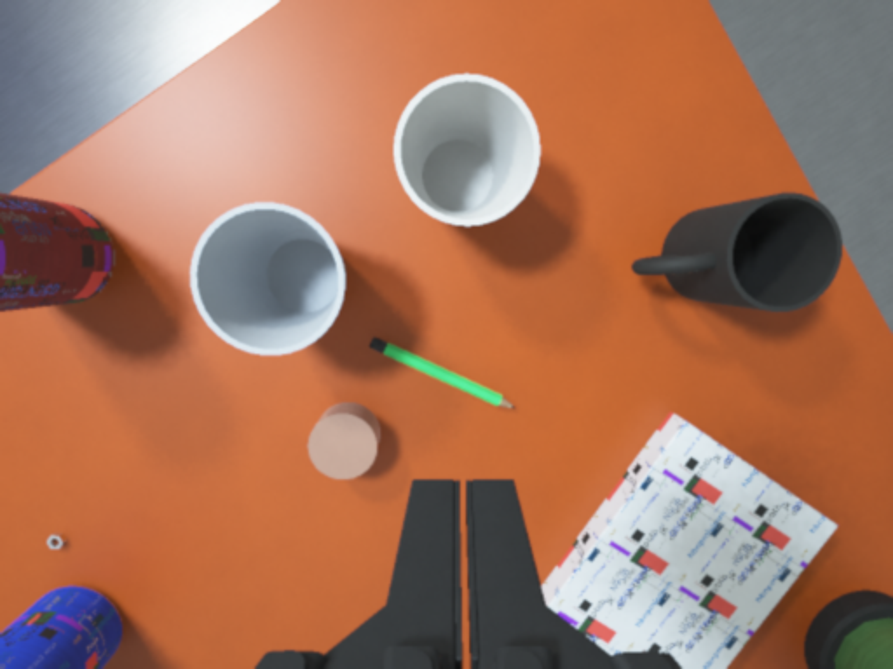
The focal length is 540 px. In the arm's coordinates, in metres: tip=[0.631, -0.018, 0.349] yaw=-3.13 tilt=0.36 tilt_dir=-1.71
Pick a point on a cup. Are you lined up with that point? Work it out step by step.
Cup: pixel (267, 279)
Where the gripper would land: (433, 323)
Offset right in the picture ≈ -0.113 m
Offset up in the picture ≈ 0.031 m
Picture right, in the arm's axes = (cos(yaw), sin(yaw)) = (cos(-3.13), sin(-3.13)) = (-1.000, -0.012)
Picture up, in the arm's axes = (-sin(yaw), cos(yaw)) = (0.012, -1.000)
Move = offset right × picture right + offset up × picture up = -0.113 × (-1.000, -0.012) + 0.031 × (0.012, -1.000) = (0.113, -0.030) m
Goal = tip + move = (0.631, -0.018) + (0.113, -0.030) = (0.744, -0.048) m
Length of the move = √(0.113² + (-0.030)²) = 0.117 m
Lined up (within 0.02 m)? 0.117 ≥ 0.02, so no
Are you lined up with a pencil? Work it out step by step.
Pencil: pixel (438, 371)
Where the gripper would land: (433, 323)
Offset right in the picture ≈ 0.003 m
Offset up in the picture ≈ -0.033 m
Picture right, in the arm's axes = (cos(yaw), sin(yaw)) = (cos(-3.13), sin(-3.13)) = (-1.000, -0.012)
Picture up, in the arm's axes = (-sin(yaw), cos(yaw)) = (0.012, -1.000)
Move = offset right × picture right + offset up × picture up = 0.003 × (-1.000, -0.012) + (-0.033) × (0.012, -1.000) = (-0.003, 0.033) m
Goal = tip + move = (0.631, -0.018) + (-0.003, 0.033) = (0.628, 0.015) m
Length of the move = √((-0.003)² + 0.033²) = 0.033 m
Lined up (within 0.02 m)? 0.033 ≥ 0.02, so no
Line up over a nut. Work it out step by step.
Nut: pixel (53, 540)
Where the gripper would land: (433, 323)
Offset right in the picture ≈ -0.273 m
Offset up in the picture ≈ -0.154 m
Picture right, in the arm's axes = (cos(yaw), sin(yaw)) = (cos(-3.13), sin(-3.13)) = (-1.000, -0.012)
Picture up, in the arm's axes = (-sin(yaw), cos(yaw)) = (0.012, -1.000)
Move = offset right × picture right + offset up × picture up = -0.273 × (-1.000, -0.012) + (-0.154) × (0.012, -1.000) = (0.271, 0.157) m
Goal = tip + move = (0.631, -0.018) + (0.271, 0.157) = (0.902, 0.139) m
Length of the move = √(0.271² + 0.157²) = 0.313 m
Lined up before the move (within 0.02 m)? 0.313 ≥ 0.02, so no
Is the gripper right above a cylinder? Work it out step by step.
Cylinder: pixel (344, 441)
Where the gripper would land: (433, 323)
Offset right in the picture ≈ -0.060 m
Offset up in the picture ≈ -0.074 m
Picture right, in the arm's axes = (cos(yaw), sin(yaw)) = (cos(-3.13), sin(-3.13)) = (-1.000, -0.012)
Picture up, in the arm's axes = (-sin(yaw), cos(yaw)) = (0.012, -1.000)
Move = offset right × picture right + offset up × picture up = -0.060 × (-1.000, -0.012) + (-0.074) × (0.012, -1.000) = (0.059, 0.075) m
Goal = tip + move = (0.631, -0.018) + (0.059, 0.075) = (0.690, 0.057) m
Length of the move = √(0.059² + 0.075²) = 0.095 m
Lined up (within 0.02 m)? 0.095 ≥ 0.02, so no
